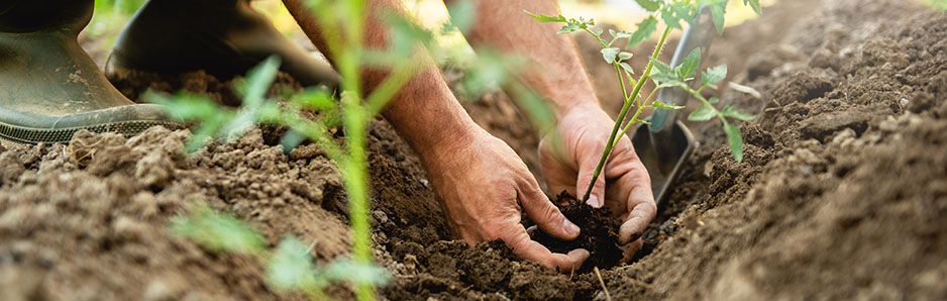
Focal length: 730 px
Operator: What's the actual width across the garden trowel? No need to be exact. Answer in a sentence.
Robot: To grasp the garden trowel, the gripper must open about 0.07 m.
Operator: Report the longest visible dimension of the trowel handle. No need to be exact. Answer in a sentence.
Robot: End to end, the trowel handle spans about 0.17 m.
